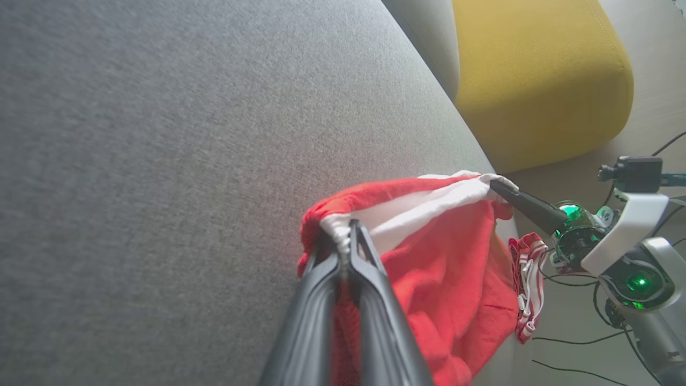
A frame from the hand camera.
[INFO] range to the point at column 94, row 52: 0.087 meters
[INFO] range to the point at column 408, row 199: 0.164 meters
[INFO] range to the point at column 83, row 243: 0.076 meters
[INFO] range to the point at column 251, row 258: 0.112 meters
